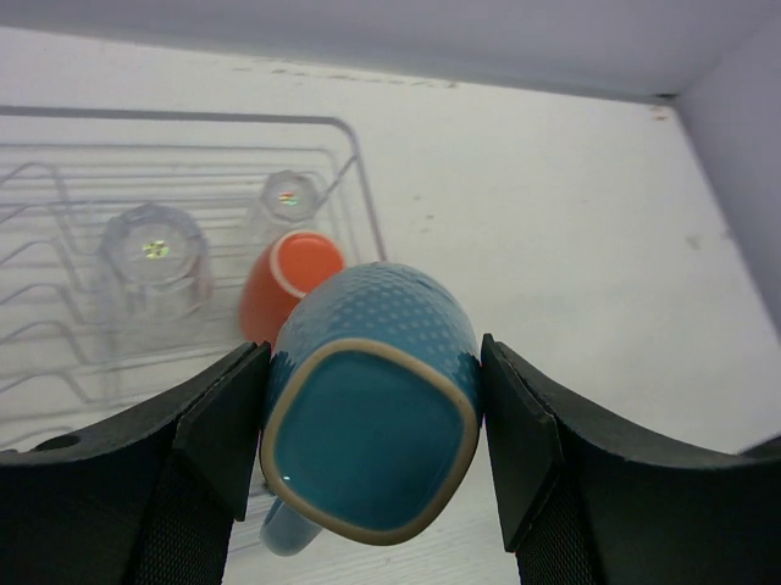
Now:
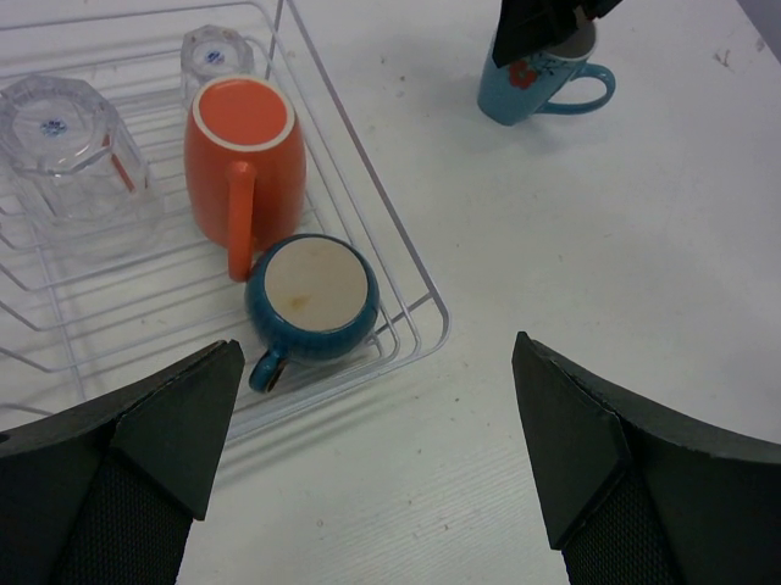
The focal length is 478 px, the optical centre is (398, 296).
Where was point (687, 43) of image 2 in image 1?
[667, 223]
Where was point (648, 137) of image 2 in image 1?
[624, 301]
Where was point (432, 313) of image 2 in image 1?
hidden
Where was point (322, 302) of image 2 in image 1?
hidden
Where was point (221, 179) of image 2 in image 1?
[279, 313]
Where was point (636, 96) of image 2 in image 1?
[619, 263]
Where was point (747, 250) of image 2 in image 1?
[691, 415]
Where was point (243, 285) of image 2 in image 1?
hidden
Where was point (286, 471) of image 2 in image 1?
[270, 560]
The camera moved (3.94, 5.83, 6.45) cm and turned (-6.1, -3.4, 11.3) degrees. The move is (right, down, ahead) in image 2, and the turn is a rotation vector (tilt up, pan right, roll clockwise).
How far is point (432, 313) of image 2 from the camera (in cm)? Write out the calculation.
Same point in image 1: hidden, so can't triangulate
Depth ≈ 39.6 cm
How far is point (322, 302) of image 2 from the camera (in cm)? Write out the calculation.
Same point in image 1: hidden, so can't triangulate
Depth ≈ 28.6 cm
